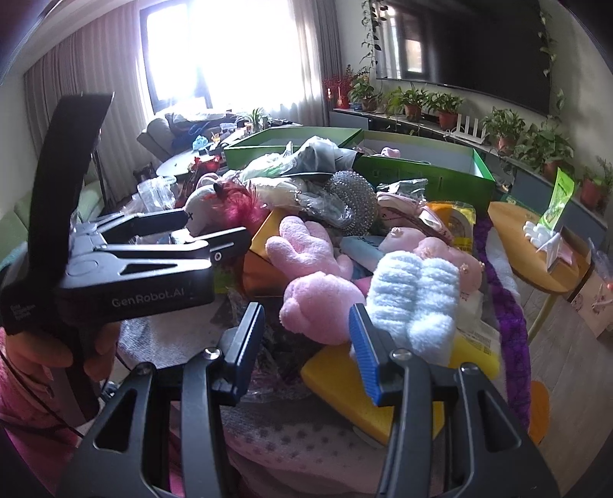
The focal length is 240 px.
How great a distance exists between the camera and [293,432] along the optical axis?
0.134 meters

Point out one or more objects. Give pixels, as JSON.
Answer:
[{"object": "round wooden table", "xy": [524, 245]}]

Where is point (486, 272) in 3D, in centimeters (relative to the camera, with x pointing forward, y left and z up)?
(22.4, -21.6, -2.8)

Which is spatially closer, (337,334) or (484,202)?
(337,334)

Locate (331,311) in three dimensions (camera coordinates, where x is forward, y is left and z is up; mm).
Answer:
(134, -13, -36)

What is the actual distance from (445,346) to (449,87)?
1.912 metres

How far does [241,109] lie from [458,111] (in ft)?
7.312

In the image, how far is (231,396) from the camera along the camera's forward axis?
6.4 centimetres

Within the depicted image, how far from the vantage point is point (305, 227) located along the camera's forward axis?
19.9 centimetres

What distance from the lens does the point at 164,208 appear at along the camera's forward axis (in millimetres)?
755

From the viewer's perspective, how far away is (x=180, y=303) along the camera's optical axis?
0.295 ft

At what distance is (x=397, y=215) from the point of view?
0.692ft

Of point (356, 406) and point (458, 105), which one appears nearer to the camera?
point (356, 406)

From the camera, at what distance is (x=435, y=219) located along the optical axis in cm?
18.4

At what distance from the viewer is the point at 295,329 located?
13.1cm

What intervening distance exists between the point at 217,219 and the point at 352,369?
185 mm

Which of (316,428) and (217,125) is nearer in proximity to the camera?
(316,428)

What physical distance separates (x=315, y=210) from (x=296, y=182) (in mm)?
50
